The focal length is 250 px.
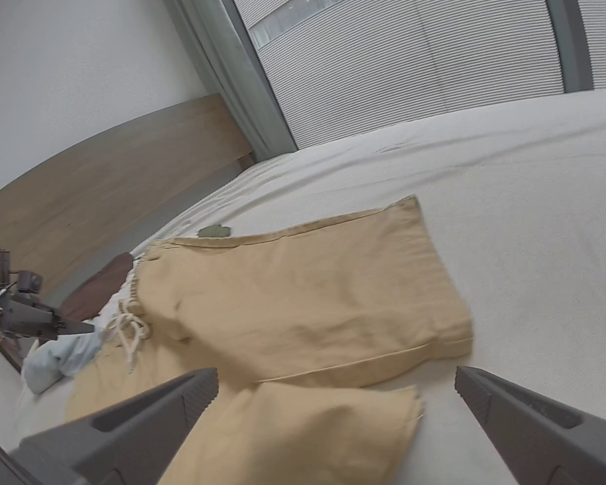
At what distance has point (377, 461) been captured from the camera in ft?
0.30

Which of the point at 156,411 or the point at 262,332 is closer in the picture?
the point at 156,411

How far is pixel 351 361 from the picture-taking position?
0.457 ft

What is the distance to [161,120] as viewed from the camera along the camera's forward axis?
1.04 meters

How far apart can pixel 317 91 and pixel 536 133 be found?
1.06 m

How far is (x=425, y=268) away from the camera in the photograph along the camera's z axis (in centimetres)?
20.6

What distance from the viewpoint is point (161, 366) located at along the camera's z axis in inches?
9.85

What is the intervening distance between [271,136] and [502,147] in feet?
3.79

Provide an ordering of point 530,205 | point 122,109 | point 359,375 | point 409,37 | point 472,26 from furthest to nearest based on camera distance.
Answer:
1. point 122,109
2. point 409,37
3. point 472,26
4. point 530,205
5. point 359,375

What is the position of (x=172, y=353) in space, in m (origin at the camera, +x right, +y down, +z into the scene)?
(-0.151, 0.125, 0.263)

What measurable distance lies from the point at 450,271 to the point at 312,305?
0.13m

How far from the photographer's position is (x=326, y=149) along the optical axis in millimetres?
988

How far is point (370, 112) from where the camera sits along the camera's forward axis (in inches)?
42.60

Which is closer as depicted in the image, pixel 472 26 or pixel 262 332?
pixel 262 332

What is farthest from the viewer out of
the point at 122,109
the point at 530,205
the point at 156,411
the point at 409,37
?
the point at 122,109

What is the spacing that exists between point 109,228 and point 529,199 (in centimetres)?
119.1

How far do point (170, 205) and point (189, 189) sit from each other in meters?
0.13

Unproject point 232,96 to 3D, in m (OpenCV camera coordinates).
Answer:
(-0.392, -0.770, 1.231)

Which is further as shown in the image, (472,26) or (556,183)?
(472,26)

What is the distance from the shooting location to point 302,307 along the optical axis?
23.9 centimetres

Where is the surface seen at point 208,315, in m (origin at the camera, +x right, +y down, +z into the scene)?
(-0.085, 0.064, 0.216)

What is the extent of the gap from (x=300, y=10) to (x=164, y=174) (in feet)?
3.27

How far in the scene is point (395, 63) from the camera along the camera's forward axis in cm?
90.8
